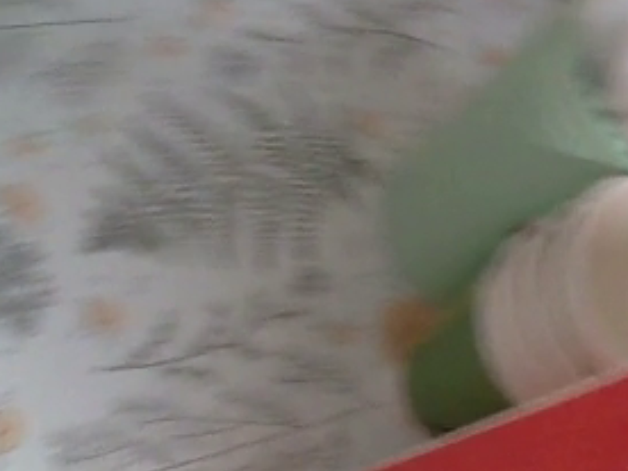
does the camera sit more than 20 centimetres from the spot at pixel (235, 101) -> Yes
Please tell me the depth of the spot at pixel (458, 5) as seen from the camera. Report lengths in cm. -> 56.2 centimetres
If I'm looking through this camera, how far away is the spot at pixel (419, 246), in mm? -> 443 millimetres
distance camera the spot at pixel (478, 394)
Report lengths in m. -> 0.358 metres
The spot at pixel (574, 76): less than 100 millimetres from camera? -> No
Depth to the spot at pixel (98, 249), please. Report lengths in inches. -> 15.7 inches
